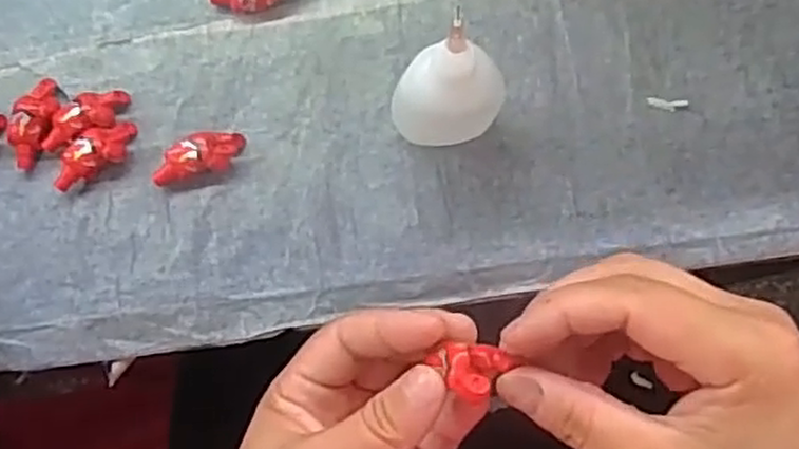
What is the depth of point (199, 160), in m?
0.346
